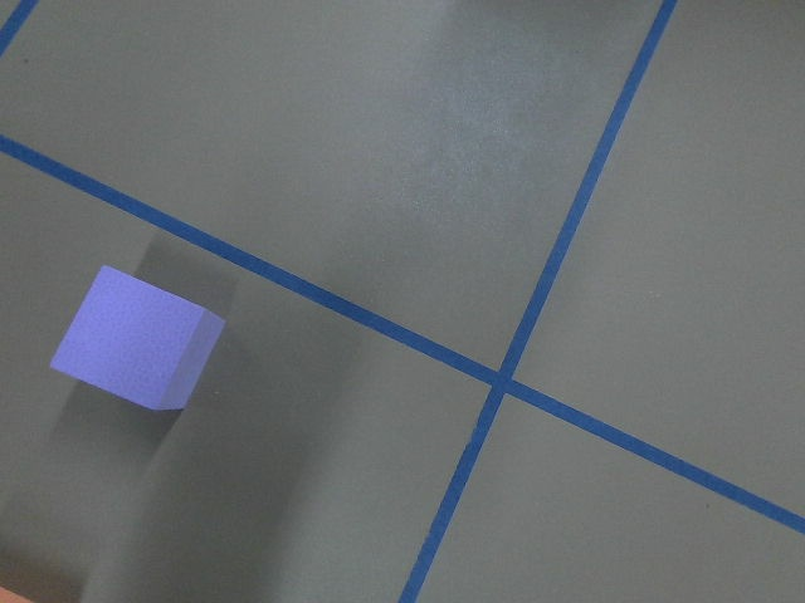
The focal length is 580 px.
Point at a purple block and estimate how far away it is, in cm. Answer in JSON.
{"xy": [138, 342], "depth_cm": 31.2}
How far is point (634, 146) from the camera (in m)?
0.428
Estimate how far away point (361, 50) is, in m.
0.415
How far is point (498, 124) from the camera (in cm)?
41.9
